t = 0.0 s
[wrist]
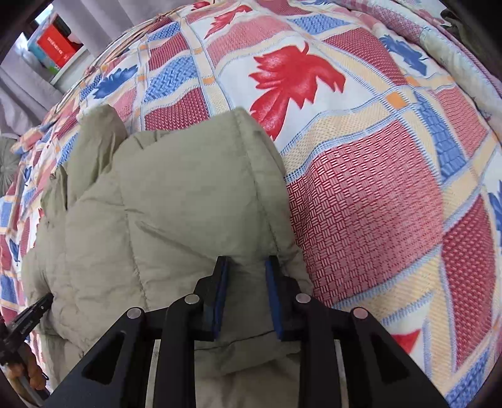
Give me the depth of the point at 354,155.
about 11.5 cm
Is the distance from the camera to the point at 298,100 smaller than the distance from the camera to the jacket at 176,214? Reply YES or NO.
NO
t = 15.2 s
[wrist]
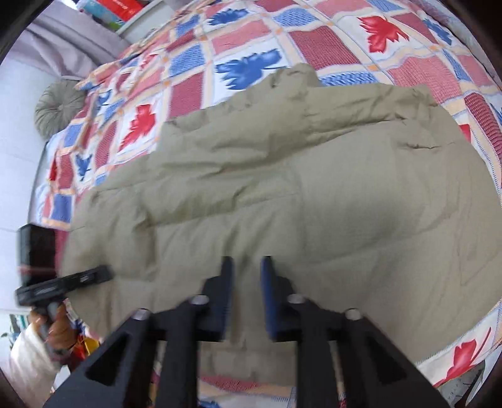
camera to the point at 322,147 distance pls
about 14.4 cm
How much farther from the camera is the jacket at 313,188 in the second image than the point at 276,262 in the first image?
2.9 cm
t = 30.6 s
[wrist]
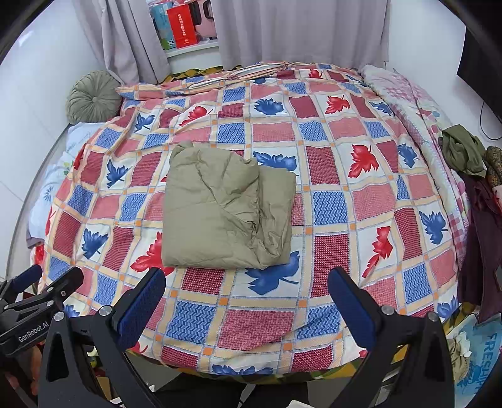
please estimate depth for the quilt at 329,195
about 50.0 cm
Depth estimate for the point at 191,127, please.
about 66.5 cm
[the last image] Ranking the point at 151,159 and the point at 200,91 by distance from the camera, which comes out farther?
the point at 200,91
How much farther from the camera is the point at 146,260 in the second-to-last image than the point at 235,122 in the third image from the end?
5.0 cm
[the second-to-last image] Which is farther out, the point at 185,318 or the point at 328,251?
the point at 328,251
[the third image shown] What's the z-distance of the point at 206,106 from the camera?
about 71.1 cm
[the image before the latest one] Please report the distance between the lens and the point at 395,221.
about 9.7 cm
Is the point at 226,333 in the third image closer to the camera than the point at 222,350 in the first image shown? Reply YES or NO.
NO
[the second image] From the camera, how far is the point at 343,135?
about 13.8 cm
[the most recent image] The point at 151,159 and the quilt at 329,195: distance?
about 60.1 cm
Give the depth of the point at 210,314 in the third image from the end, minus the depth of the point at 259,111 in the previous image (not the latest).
-8.6 cm
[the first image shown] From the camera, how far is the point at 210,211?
about 10.9 cm
